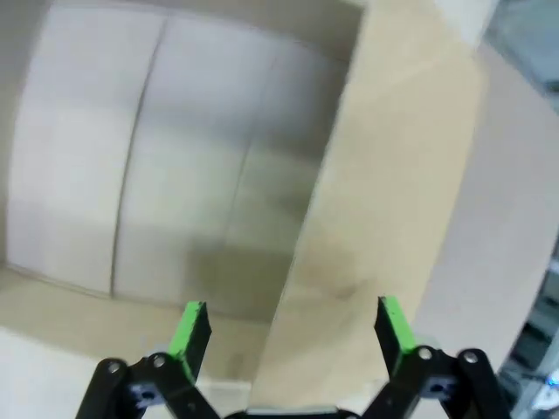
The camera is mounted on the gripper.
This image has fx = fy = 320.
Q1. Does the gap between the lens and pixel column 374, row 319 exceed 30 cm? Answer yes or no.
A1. No.

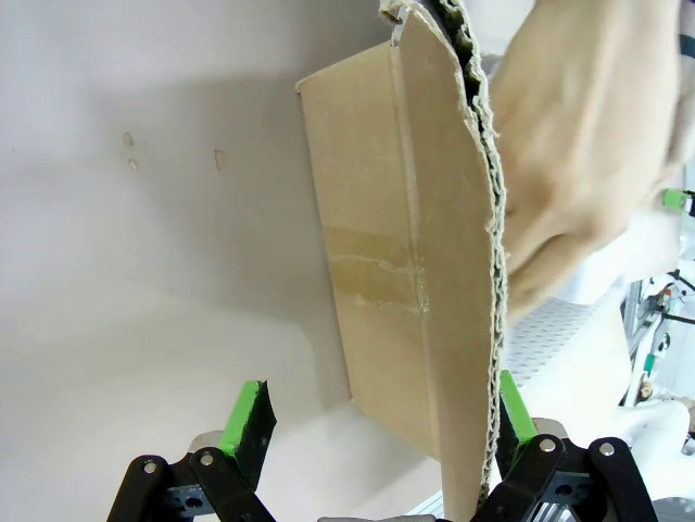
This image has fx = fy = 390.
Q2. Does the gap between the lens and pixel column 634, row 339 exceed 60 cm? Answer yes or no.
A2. Yes.

